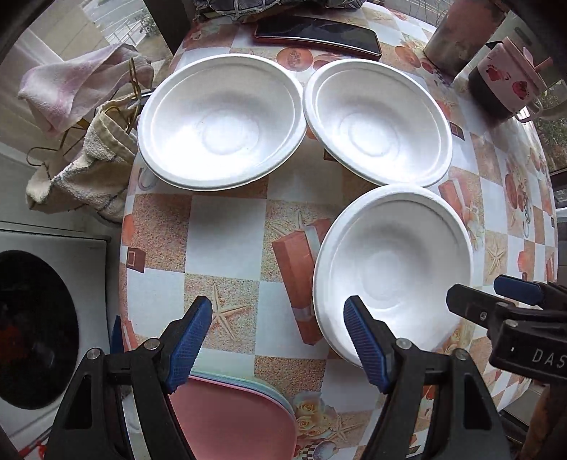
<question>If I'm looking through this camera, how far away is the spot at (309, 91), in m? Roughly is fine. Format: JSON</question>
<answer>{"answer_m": 0.14}</answer>
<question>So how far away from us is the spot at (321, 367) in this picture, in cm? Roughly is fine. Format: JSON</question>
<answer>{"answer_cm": 16}</answer>
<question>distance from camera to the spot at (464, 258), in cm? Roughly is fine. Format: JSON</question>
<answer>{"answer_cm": 13}</answer>
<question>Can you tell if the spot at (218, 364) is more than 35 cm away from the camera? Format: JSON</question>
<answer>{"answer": false}</answer>
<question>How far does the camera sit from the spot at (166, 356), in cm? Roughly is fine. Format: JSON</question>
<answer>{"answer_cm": 6}</answer>
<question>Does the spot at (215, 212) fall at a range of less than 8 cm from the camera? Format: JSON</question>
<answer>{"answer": false}</answer>
